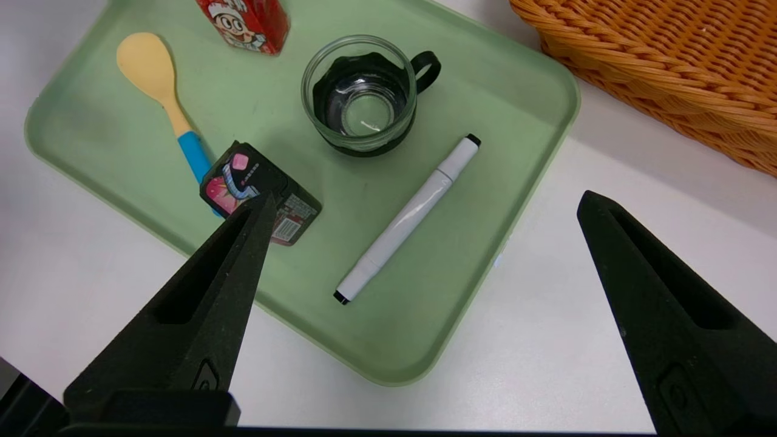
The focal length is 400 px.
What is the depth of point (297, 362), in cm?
28.3
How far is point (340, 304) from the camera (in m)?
0.287
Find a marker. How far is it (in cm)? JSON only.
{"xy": [413, 212], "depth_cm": 28.0}
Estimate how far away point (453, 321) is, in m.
0.276
